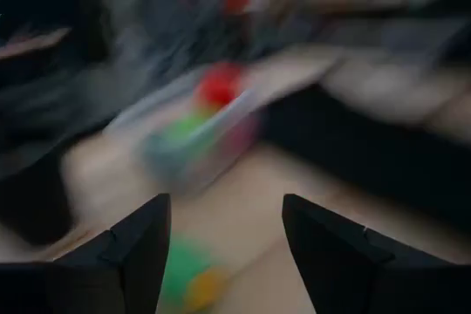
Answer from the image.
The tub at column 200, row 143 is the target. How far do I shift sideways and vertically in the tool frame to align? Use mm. 13 left, then 31 down
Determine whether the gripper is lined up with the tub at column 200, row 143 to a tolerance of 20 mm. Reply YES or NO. NO.
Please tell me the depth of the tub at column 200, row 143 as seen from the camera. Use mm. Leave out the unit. 300
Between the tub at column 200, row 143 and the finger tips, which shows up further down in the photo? The finger tips.
